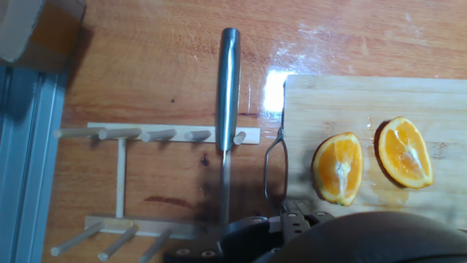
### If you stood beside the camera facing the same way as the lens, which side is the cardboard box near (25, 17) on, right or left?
left

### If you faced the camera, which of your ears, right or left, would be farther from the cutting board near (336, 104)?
right

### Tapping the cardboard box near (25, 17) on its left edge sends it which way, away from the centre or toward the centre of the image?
toward the centre

